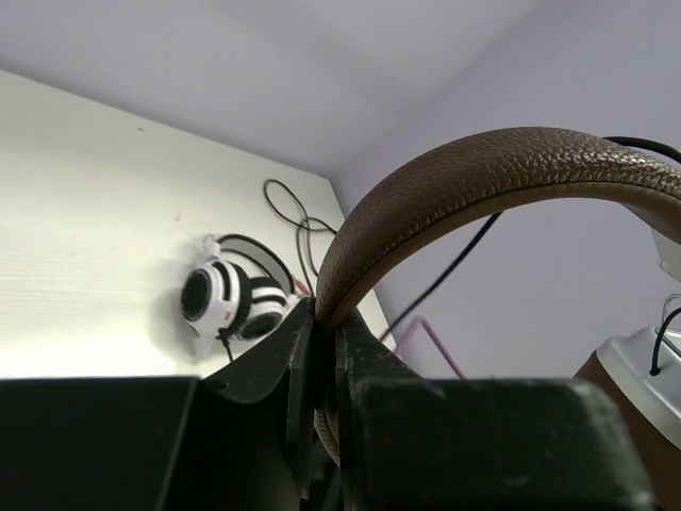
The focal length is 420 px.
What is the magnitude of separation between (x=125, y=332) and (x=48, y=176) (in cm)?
21.4

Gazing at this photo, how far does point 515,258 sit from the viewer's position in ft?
2.538

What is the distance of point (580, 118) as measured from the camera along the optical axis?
2.358 ft

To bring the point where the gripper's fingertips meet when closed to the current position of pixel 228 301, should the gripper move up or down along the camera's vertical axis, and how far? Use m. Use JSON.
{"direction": "down", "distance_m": 0.032}

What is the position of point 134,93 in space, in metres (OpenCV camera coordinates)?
(-0.320, -0.258, 0.632)

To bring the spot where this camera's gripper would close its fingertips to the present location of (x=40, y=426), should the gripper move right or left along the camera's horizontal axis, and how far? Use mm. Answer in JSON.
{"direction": "left", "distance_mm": 18}

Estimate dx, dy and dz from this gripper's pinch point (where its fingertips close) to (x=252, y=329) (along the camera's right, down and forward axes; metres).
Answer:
(-0.114, 0.073, 0.400)

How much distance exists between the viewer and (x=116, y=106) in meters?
0.641

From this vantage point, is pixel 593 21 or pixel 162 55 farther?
pixel 593 21

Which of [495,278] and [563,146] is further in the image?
[495,278]

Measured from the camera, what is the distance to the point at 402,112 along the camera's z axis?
0.916 meters

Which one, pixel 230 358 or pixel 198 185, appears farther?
pixel 198 185

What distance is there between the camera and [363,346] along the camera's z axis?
0.319 ft

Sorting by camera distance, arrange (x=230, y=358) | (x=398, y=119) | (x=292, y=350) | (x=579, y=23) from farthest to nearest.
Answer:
1. (x=398, y=119)
2. (x=579, y=23)
3. (x=230, y=358)
4. (x=292, y=350)

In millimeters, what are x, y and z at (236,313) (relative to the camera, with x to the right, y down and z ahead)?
(-129, 63, 504)

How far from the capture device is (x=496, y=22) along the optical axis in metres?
0.771

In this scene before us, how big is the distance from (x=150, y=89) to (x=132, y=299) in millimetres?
343

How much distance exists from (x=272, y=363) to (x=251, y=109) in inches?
29.18

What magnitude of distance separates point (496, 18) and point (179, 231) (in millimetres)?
680

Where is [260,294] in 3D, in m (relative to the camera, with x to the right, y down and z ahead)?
(-0.107, 0.042, 0.533)

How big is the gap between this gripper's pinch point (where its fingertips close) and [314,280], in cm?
64.4

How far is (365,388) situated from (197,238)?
2.080 feet

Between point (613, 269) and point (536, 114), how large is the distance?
311 millimetres

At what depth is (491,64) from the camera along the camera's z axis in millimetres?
822

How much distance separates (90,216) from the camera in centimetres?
51.4

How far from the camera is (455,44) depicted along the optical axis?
78.5 cm

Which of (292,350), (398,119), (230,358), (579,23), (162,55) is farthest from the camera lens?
(398,119)
